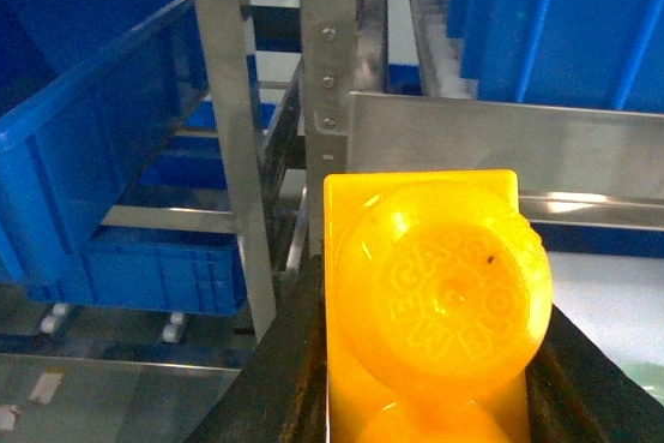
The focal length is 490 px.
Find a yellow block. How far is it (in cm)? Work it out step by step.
Pixel: (442, 264)
Opposite edges: (326, 308), (552, 305)
Size in pixels = √((552 - 326)² + (308 - 305)²) = 226 px
True size ≈ 3.2 cm
Distance from the camera = focal length · true size / size in pixels = 490 · 3.2 / 226 = 6.9 cm
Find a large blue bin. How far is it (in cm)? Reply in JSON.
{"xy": [66, 107], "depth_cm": 43.0}
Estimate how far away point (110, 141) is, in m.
0.520
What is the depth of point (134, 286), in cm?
85.6
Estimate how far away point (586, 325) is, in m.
0.409
